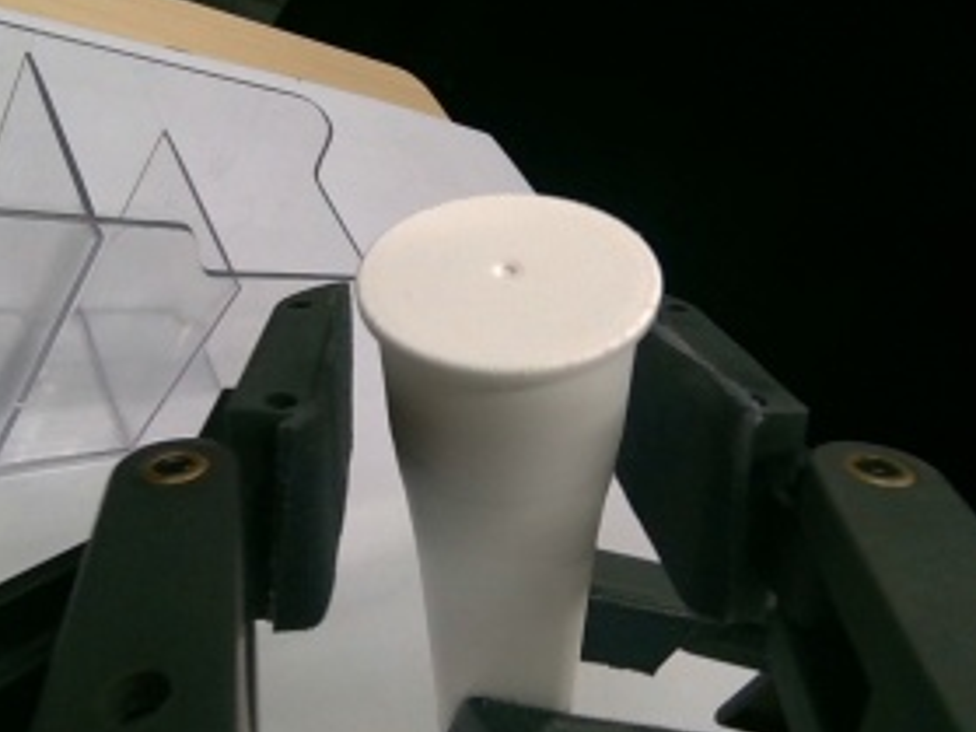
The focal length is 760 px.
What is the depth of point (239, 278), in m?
0.19
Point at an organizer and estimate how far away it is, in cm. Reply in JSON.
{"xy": [47, 190], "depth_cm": 17.7}
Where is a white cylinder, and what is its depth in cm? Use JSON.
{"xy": [512, 281], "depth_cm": 7.5}
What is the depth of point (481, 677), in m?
0.10
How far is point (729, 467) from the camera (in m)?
0.08
